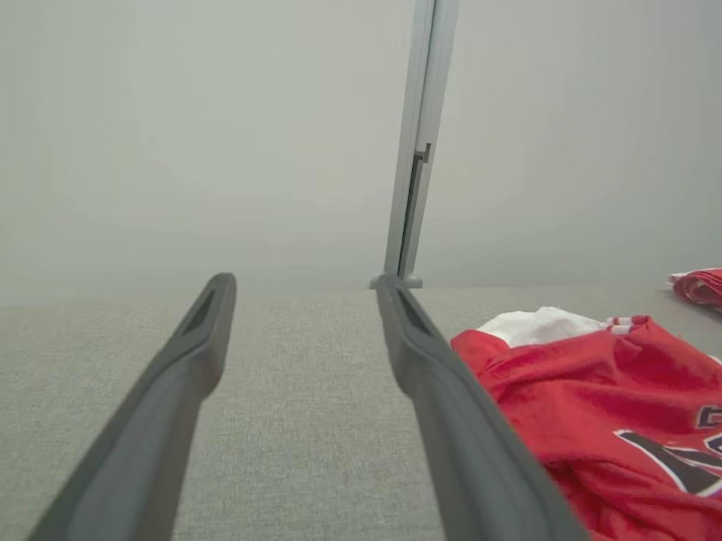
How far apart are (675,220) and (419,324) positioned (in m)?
0.983

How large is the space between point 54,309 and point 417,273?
612mm

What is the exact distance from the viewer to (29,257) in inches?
23.55

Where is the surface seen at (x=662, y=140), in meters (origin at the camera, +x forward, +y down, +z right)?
(0.735, -0.247, 0.567)

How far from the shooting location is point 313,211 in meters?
0.669

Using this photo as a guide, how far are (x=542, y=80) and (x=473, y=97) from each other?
4.78 inches

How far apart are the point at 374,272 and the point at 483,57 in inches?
16.43

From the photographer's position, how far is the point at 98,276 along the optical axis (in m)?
0.642

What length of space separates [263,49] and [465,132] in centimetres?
36.6

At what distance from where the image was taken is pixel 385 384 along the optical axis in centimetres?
29.4

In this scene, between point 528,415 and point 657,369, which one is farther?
point 657,369

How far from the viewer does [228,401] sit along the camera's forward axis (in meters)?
0.263

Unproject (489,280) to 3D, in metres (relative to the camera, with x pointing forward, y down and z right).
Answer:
(0.814, 0.021, 0.269)

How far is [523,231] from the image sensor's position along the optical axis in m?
0.774

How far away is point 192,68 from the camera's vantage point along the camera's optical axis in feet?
1.734

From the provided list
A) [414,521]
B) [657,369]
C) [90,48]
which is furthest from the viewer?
[90,48]

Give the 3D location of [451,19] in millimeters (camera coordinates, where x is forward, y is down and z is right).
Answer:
(578, -393, 142)

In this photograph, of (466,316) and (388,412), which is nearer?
(388,412)

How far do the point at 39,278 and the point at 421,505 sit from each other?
767mm

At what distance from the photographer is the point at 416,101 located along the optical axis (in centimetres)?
62.3

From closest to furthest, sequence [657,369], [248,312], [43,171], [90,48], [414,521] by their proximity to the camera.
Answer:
1. [414,521]
2. [657,369]
3. [248,312]
4. [90,48]
5. [43,171]

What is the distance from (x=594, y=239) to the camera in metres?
0.812

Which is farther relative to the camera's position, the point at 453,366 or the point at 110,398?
the point at 110,398
